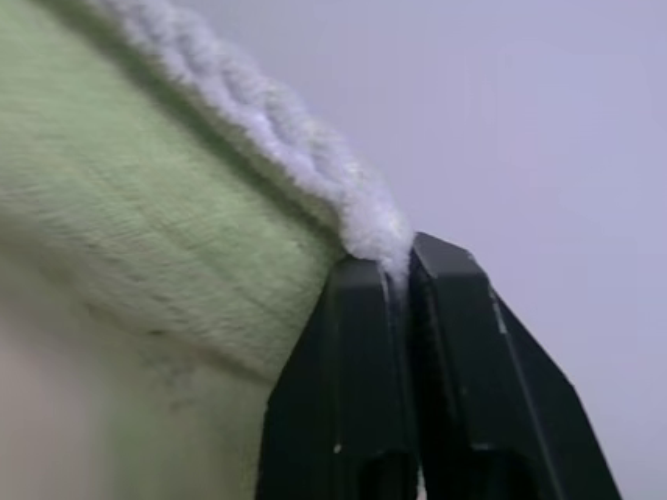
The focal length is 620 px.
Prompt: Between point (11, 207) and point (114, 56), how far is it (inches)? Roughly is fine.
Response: 1

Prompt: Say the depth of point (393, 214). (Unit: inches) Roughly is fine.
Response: 4

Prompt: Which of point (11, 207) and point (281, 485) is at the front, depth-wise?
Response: point (281, 485)

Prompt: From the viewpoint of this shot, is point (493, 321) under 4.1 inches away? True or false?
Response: true

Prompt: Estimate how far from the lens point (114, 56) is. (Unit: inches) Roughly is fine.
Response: 4

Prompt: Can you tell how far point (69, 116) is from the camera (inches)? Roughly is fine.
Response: 3

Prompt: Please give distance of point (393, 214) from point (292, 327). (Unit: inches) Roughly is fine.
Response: 1

